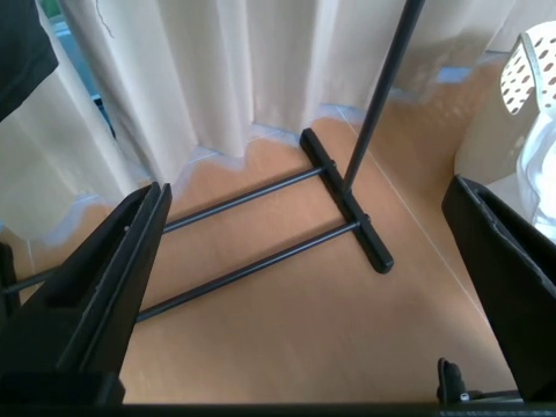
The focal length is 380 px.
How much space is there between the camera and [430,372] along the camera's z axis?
743 mm

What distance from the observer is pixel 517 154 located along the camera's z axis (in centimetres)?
69.2

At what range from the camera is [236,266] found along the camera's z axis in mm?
841

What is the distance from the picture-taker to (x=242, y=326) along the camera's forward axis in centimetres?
78.1

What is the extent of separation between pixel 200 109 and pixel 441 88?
2.430 ft

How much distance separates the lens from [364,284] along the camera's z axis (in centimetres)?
82.7

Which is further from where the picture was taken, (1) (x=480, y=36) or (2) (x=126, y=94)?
(1) (x=480, y=36)

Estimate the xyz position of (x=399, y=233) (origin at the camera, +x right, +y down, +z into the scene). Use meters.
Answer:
(0.284, 0.058, 0.888)

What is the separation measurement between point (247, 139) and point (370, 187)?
1.077ft

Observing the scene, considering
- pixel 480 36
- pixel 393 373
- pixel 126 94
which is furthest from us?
pixel 480 36

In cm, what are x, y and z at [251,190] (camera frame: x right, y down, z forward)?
(-6.2, -4.4, 92.8)

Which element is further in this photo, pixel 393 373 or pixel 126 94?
pixel 393 373

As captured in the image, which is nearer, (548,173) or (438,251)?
(548,173)

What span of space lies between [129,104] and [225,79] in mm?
180

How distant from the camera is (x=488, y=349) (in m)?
0.765

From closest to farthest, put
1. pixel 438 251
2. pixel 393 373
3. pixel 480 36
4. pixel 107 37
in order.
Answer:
pixel 107 37, pixel 393 373, pixel 438 251, pixel 480 36

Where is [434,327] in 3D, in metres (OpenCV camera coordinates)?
(0.327, 0.247, 0.785)

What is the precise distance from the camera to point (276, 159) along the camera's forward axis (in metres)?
0.988

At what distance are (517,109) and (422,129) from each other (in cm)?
36.5

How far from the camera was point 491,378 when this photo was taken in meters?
0.739

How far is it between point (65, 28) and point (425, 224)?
802 millimetres

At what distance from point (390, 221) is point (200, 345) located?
0.508 meters

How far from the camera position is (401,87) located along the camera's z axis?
1.058 metres
